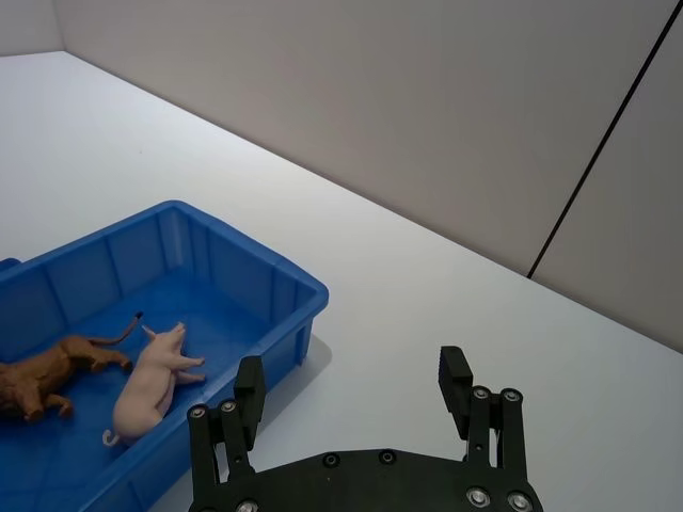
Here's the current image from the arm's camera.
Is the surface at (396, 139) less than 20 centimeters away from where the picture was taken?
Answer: No.
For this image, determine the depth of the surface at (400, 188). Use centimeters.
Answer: Around 53.6 centimeters.
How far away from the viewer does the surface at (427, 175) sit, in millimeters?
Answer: 506 millimeters.
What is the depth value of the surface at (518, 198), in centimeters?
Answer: The camera is 45.5 centimeters from the surface at (518, 198).
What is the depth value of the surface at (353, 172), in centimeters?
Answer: Estimated at 56.5 centimeters.
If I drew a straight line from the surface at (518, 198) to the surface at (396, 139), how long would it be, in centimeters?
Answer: Around 15.7 centimeters.
